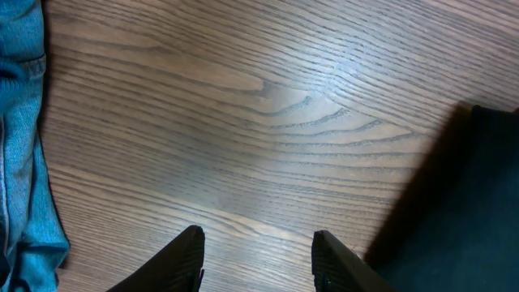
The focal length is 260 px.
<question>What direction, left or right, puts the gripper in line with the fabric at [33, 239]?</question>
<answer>Left.</answer>
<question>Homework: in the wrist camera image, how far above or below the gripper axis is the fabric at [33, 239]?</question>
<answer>It's 109 mm down.</answer>
